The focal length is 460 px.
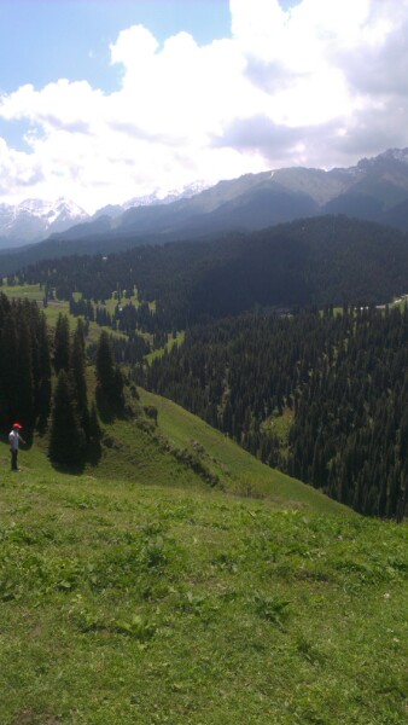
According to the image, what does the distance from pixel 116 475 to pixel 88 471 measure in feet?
12.1

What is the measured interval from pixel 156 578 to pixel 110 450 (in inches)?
1802

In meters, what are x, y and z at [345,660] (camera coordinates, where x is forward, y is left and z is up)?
(13.31, -4.13, -8.66)

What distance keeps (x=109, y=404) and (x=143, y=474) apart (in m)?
15.4

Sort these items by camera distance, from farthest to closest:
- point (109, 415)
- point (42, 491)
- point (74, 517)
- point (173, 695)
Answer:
1. point (109, 415)
2. point (42, 491)
3. point (74, 517)
4. point (173, 695)

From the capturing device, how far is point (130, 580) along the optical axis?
54.7ft

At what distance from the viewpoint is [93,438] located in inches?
2397

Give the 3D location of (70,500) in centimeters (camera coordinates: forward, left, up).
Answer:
(2495, 728, -754)

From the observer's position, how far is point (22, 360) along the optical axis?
202 ft

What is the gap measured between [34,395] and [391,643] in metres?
57.0

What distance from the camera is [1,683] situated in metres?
11.6

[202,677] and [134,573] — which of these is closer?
[202,677]

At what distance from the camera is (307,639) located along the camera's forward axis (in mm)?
14031

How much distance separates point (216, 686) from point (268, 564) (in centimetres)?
694

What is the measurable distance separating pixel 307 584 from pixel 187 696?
288 inches

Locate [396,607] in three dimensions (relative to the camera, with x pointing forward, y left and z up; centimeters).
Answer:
(1627, -685, -869)

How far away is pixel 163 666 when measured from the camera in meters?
12.6

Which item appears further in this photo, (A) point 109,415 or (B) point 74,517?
(A) point 109,415

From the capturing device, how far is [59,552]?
18.4 meters

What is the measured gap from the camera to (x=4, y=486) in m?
28.2

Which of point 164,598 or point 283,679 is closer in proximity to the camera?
point 283,679

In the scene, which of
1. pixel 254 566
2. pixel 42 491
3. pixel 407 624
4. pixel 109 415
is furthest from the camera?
pixel 109 415

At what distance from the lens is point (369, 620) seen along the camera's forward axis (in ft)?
50.7
